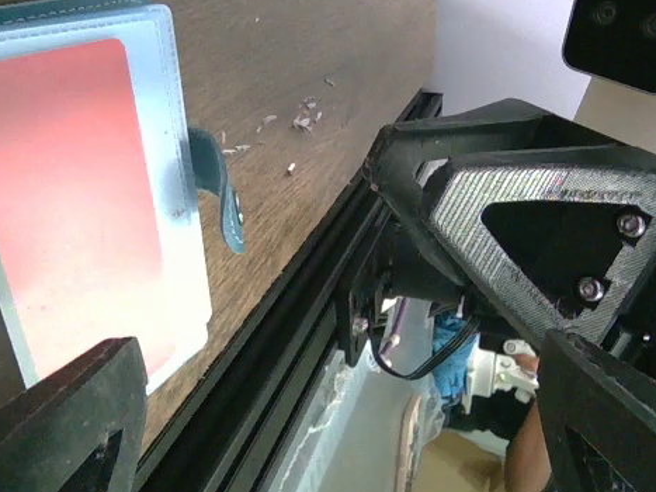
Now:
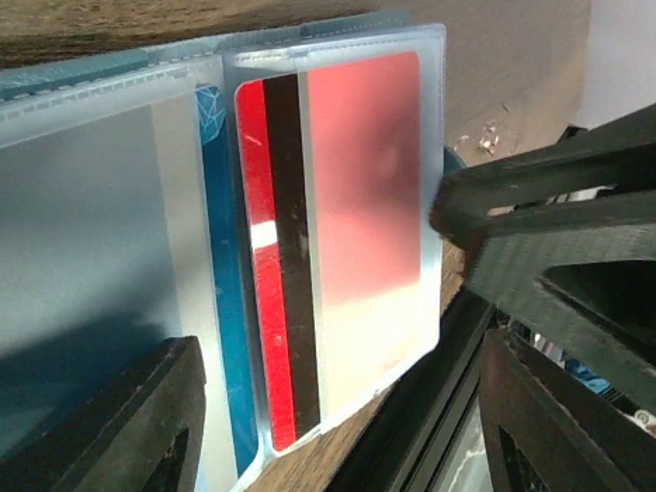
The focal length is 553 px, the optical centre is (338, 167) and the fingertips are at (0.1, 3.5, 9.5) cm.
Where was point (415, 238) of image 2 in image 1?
[152, 234]
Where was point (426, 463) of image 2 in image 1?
[257, 448]
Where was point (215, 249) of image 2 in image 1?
out of view
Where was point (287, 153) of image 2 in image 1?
out of view
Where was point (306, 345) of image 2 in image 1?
[8, 381]
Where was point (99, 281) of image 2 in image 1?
out of view
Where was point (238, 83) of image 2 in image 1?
out of view
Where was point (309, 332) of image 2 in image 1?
[7, 364]
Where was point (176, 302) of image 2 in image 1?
out of view
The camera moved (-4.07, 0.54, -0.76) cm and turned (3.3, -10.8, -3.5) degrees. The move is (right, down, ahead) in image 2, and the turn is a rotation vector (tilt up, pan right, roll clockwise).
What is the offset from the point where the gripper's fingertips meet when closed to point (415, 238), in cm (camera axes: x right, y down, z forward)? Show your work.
Match in image 1: (152, 234)
Lens distortion: small
Corrected for the turn = (152, 234) rotated by (-3.3, 10.8, 3.5) degrees = (257, 255)
Parallax in x = 257 - 415 = -158 px
Pixels from centre = 257 - 338 = -81 px
Depth = (focal length * move right - pixels from centre * move ahead) / parallax = (553 * (-4.07) - (-81) * (-0.76)) / (-158) = (-2250.71 - 61.56) / (-158) = -2312.27 / (-158) = 14.6 cm
Right of the camera = (x - centre x) * depth / focal length = (415 - 338) * 14.6 / 553 = 2.0 cm
Down from the camera = (y - centre y) * depth / focal length = (238 - 167) * 14.6 / 553 = 1.9 cm
From the fingertips = (right, down, depth) - fingertips = (2.0, 1.9, 14.6) - (0.1, 3.5, 9.5) = (1.9, -1.6, 5.1) cm
Between the fingers? no
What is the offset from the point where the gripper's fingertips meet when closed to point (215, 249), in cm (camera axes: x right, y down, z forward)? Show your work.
Match in image 1: out of view, so can't triangulate
Depth by eye ≈ 10.0 cm
Right of the camera = (x - centre x) * depth / focal length = (215 - 338) * 10.0 / 553 = -2.2 cm
Down from the camera = (y - centre y) * depth / focal length = (249 - 167) * 10.0 / 553 = 1.5 cm
From the fingertips = (right, down, depth) - fingertips = (-2.2, 1.5, 10.0) - (0.1, 3.5, 9.5) = (-2.3, -2.0, 0.5) cm
Between the fingers? maybe
